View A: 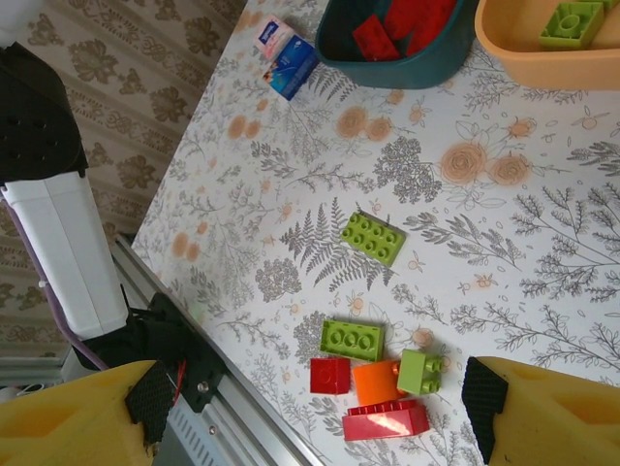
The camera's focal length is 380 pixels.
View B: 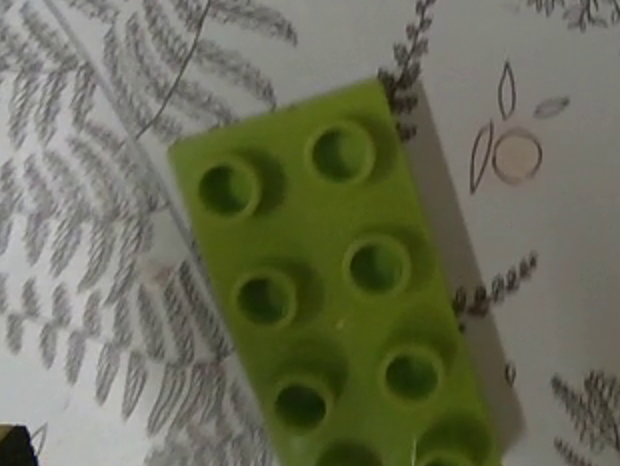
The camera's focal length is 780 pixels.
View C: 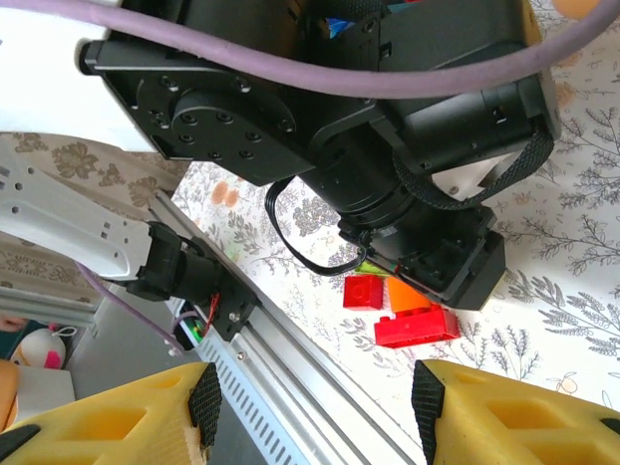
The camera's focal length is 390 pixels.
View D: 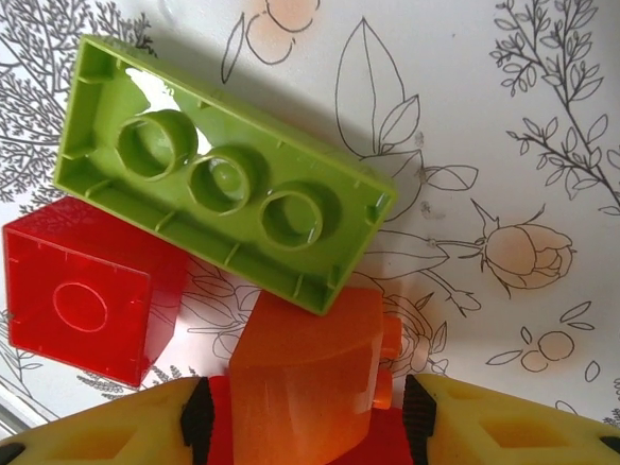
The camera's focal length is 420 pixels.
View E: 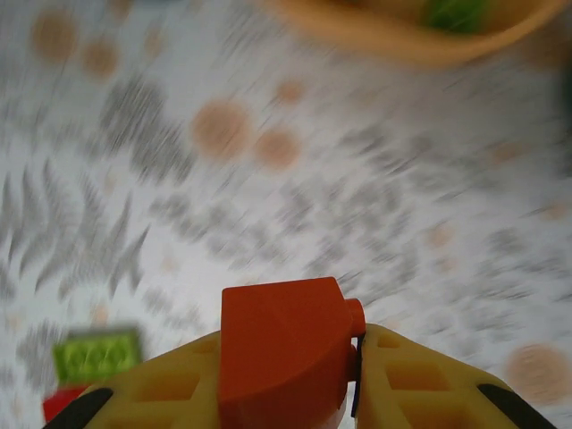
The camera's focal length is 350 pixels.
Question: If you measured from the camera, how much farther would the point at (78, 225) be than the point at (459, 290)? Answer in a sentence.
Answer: From the viewpoint, the point at (78, 225) is farther than the point at (459, 290) by approximately 0.039 m.

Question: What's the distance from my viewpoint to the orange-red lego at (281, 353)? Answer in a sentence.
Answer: The camera sees the orange-red lego at (281, 353) at a depth of 0.075 m.

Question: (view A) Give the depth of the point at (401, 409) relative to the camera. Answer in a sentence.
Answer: Relative to the camera, the point at (401, 409) sits at a depth of 0.296 m.

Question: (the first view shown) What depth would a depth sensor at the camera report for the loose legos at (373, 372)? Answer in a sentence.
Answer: The depth of the loose legos at (373, 372) is 0.319 m.

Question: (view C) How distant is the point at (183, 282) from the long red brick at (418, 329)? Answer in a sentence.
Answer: A string stretched from the long red brick at (418, 329) to the point at (183, 282) would measure 0.308 m.

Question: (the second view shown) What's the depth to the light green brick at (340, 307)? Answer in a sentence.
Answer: The camera depth at the light green brick at (340, 307) is 0.111 m.

